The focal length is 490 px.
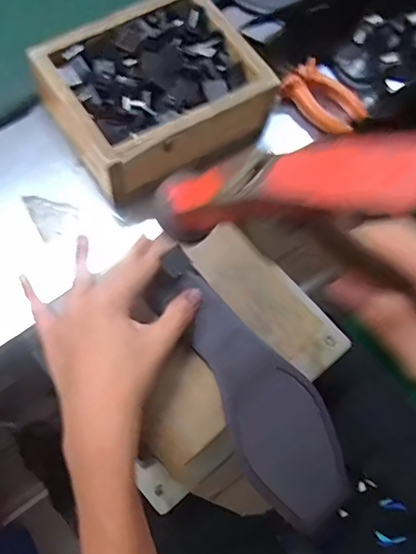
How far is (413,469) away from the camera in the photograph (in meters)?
0.512

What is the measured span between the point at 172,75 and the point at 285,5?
213mm

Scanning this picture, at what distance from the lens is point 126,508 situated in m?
0.293

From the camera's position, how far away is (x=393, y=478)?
0.432 meters

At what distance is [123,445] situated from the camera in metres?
0.306

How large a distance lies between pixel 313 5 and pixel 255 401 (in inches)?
17.51

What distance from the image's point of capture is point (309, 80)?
1.763 feet

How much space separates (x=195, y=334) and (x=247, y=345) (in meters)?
0.043

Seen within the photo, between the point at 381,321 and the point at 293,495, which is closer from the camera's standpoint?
the point at 381,321

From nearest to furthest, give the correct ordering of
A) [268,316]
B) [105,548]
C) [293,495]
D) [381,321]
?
[381,321], [105,548], [293,495], [268,316]

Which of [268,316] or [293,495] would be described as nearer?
[293,495]

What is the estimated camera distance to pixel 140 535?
0.298 meters

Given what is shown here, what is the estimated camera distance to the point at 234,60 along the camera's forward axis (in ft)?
1.636

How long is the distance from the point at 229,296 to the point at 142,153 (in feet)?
0.473

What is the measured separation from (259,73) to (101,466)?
1.221ft

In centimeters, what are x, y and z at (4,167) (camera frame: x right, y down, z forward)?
(-19.9, -10.5, 48.5)

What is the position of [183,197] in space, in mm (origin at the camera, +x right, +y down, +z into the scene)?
(-12, -39, 250)

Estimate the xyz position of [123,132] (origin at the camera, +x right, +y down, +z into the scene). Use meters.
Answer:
(-0.077, -0.129, 0.464)

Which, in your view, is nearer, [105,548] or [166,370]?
[105,548]

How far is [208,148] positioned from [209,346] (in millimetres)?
195

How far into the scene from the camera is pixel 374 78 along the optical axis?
20.87 inches

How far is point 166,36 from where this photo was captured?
0.482m

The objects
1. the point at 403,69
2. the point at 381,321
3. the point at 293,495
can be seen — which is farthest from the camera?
the point at 403,69
